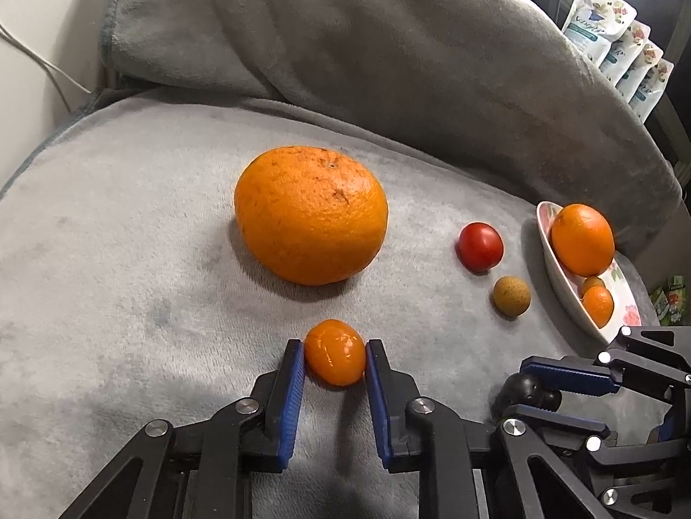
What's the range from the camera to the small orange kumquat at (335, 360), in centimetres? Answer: 11.2 cm
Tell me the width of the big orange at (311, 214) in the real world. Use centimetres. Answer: 6.7 cm
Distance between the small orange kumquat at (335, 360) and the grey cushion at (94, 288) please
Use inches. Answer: 4.5 in
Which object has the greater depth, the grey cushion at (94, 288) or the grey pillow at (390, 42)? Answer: the grey pillow
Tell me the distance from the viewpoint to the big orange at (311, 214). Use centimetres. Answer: 11.3 cm
